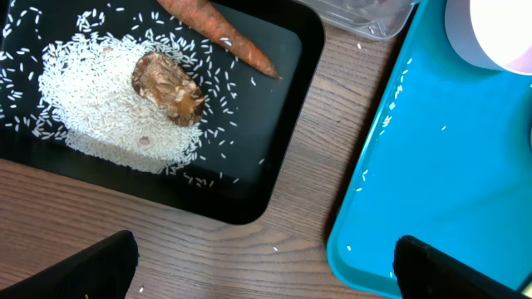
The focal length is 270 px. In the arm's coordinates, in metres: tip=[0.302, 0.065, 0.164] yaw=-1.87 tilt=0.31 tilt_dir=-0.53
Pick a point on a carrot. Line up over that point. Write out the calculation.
Carrot: pixel (196, 12)
Where the gripper would land: (252, 158)
Offset right in the image: about -0.046 m
Offset up in the image: about 0.124 m
Image right, in the arm's axes = (cos(yaw), sin(yaw)) = (cos(-1.87), sin(-1.87)) = (-0.295, -0.956)
Image up, in the arm's axes = (-sin(yaw), cos(yaw)) = (0.956, -0.295)
Move = offset right * image right + offset up * image up = -0.046 * (-0.295, -0.956) + 0.124 * (0.956, -0.295) = (0.132, 0.007) m
Target = tip + move = (0.302, 0.065) + (0.132, 0.007) = (0.434, 0.072) m
Distance to move = sqrt(0.132^2 + 0.007^2) = 0.132 m
Already lined up (within 0.02 m)? 0.132 >= 0.02, so no
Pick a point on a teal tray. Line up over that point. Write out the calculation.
Teal tray: pixel (440, 187)
Where the gripper would land: (252, 158)
Offset right in the image: about 0.197 m
Offset up in the image: about -0.031 m
Image right, in the arm's axes = (cos(yaw), sin(yaw)) = (cos(-1.87), sin(-1.87)) = (-0.295, -0.956)
Image up, in the arm's axes = (-sin(yaw), cos(yaw)) = (0.956, -0.295)
Move = offset right * image right + offset up * image up = 0.197 * (-0.295, -0.956) + (-0.031) * (0.956, -0.295) = (-0.088, -0.179) m
Target = tip + move = (0.302, 0.065) + (-0.088, -0.179) = (0.214, -0.114) m
Distance to move = sqrt((-0.088)^2 + (-0.179)^2) = 0.199 m
Already lined up (within 0.02 m)? 0.199 >= 0.02, so no
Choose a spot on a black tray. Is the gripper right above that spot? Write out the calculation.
Black tray: pixel (279, 23)
Where the gripper would land: (252, 158)
Offset right in the image: about 0.024 m
Offset up in the image: about 0.123 m
Image right, in the arm's axes = (cos(yaw), sin(yaw)) = (cos(-1.87), sin(-1.87)) = (-0.295, -0.956)
Image up, in the arm's axes = (-sin(yaw), cos(yaw)) = (0.956, -0.295)
Move = offset right * image right + offset up * image up = 0.024 * (-0.295, -0.956) + 0.123 * (0.956, -0.295) = (0.111, -0.059) m
Target = tip + move = (0.302, 0.065) + (0.111, -0.059) = (0.413, 0.006) m
Distance to move = sqrt(0.111^2 + (-0.059)^2) = 0.126 m
Lined up (within 0.02 m)? 0.126 >= 0.02, so no
